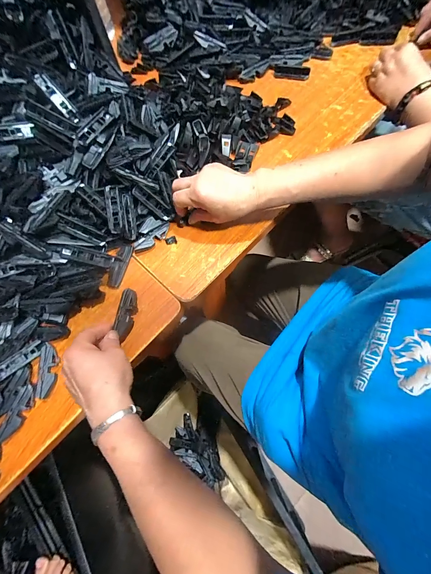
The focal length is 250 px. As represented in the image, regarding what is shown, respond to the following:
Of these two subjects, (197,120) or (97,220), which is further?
(197,120)

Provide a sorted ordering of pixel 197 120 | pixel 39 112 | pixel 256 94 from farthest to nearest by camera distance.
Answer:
pixel 256 94
pixel 197 120
pixel 39 112

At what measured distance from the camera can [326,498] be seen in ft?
1.077

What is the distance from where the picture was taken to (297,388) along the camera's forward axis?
0.401 m

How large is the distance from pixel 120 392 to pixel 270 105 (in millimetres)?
584

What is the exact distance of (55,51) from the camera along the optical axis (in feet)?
1.308

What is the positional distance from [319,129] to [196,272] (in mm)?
374

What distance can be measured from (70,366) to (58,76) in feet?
1.529

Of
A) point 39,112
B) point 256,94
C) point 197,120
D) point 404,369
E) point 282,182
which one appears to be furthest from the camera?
point 256,94

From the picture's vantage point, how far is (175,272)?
40.6cm

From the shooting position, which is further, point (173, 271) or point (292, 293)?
point (292, 293)

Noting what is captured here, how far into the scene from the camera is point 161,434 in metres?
0.806

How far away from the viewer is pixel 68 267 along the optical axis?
376 millimetres

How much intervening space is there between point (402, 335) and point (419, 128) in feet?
0.821

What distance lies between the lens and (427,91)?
44.2cm

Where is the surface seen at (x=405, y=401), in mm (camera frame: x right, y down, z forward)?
(144, 88, 193)

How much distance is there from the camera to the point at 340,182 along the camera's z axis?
1.068 ft

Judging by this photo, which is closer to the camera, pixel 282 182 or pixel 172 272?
pixel 282 182

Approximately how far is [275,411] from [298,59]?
70.0 cm

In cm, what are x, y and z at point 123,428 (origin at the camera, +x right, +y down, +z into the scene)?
(-9.0, 13.8, 24.7)

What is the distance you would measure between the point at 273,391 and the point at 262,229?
10.25 inches

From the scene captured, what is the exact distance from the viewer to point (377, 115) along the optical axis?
493 millimetres

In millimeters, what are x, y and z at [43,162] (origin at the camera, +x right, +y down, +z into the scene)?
(-260, -189, 384)
